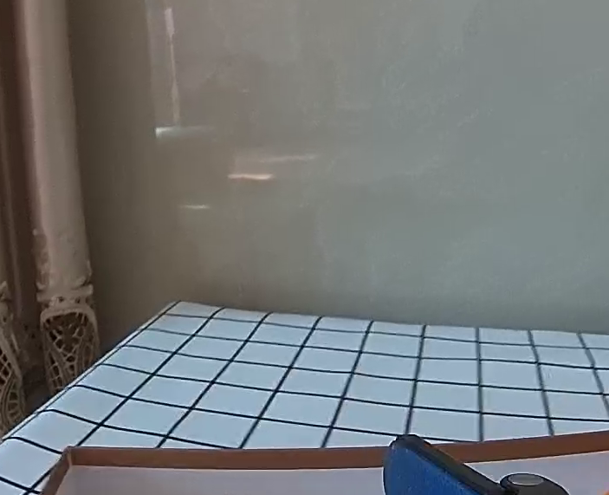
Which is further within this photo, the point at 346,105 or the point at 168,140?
the point at 168,140

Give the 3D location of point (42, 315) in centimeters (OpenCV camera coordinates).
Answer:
(-24.9, 6.4, 58.3)

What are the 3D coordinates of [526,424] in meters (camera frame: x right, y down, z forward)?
(0.148, 0.111, 0.395)

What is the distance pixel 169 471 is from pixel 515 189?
400 mm

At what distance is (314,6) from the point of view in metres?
0.56

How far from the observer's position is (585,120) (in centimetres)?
52.6

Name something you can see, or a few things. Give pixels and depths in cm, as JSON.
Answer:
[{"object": "shallow box", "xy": [79, 494], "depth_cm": 27.6}]

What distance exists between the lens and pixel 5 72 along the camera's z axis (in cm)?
53.5

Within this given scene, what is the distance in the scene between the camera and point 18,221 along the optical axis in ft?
1.85

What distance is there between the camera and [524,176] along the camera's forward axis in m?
0.55

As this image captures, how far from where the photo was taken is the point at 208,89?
0.60 meters

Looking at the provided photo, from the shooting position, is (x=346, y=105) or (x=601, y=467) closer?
(x=601, y=467)

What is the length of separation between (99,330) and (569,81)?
20.99 inches

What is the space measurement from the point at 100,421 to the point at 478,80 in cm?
41.2

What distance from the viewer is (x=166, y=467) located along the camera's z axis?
280mm

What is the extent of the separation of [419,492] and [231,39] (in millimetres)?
528

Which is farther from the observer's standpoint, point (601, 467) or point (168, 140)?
point (168, 140)

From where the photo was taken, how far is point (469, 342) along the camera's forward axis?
0.52 meters
